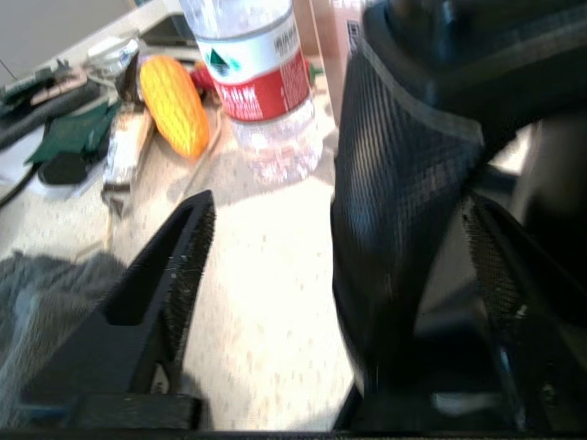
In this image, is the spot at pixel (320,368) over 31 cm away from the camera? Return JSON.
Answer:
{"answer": false}
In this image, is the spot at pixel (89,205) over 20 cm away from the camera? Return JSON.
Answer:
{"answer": true}
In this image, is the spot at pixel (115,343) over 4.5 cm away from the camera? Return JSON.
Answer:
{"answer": true}
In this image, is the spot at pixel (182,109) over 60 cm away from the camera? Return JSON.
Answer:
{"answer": false}
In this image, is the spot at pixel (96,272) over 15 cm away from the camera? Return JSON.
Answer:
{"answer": true}
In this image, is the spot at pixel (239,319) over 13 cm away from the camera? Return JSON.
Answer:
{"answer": true}
